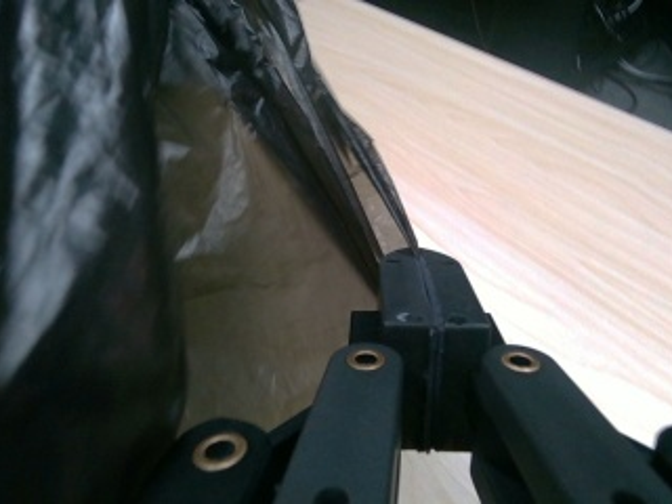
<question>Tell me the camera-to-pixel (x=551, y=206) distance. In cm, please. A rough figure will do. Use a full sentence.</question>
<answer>Relative to the camera, pixel (x=551, y=206) sits at a depth of 32 centimeters.</answer>
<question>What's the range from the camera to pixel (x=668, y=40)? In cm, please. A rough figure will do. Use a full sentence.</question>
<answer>From the lens, pixel (x=668, y=40) is about 156 centimeters away.</answer>
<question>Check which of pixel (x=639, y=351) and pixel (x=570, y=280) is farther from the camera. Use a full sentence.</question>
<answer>Between pixel (x=639, y=351) and pixel (x=570, y=280), the one lying at greater depth is pixel (x=570, y=280).</answer>
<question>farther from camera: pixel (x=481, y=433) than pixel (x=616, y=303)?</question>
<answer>No.</answer>
